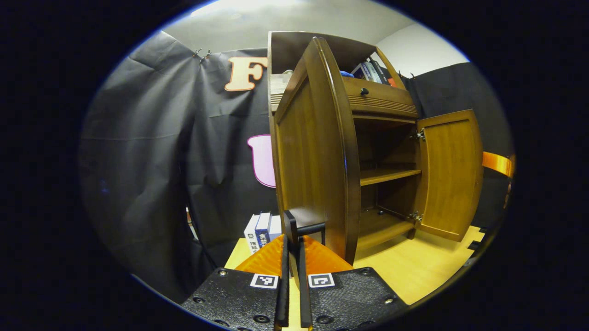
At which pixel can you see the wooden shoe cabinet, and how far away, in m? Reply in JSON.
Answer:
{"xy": [382, 99], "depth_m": 0.357}

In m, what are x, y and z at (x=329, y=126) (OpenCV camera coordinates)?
(0.030, -0.039, 0.116)

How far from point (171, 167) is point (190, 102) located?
349 mm

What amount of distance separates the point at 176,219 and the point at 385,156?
981 mm

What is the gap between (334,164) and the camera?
4.62 inches

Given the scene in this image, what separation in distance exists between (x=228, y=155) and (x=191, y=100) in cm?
36.8

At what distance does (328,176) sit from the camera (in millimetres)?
128

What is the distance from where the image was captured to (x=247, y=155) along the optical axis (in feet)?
2.266

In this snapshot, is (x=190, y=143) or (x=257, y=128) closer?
(x=190, y=143)

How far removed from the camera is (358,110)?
347mm

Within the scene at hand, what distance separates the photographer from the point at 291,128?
239 millimetres

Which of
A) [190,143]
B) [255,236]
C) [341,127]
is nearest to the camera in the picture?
[341,127]

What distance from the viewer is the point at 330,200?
127 millimetres

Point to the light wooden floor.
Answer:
[414,271]

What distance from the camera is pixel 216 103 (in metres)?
0.608

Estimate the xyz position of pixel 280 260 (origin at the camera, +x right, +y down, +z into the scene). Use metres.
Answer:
(-0.009, 0.075, 0.084)

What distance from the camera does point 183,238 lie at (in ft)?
1.326

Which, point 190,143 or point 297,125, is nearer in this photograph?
point 297,125

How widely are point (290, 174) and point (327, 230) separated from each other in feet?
0.495
